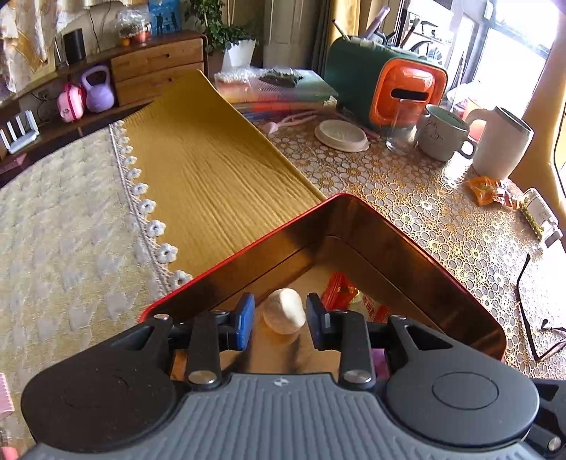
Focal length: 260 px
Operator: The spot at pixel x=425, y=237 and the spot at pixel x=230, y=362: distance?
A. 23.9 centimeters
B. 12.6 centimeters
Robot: A
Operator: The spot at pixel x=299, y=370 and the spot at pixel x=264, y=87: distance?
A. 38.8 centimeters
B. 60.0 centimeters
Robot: A
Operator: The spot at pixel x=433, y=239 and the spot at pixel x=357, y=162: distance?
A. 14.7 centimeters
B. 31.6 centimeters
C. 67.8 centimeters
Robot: A
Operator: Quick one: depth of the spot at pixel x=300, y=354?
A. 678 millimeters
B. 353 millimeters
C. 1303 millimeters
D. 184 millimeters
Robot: D
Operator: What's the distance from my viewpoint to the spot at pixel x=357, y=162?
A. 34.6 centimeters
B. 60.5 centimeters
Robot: A
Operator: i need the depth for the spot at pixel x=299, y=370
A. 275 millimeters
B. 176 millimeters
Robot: B
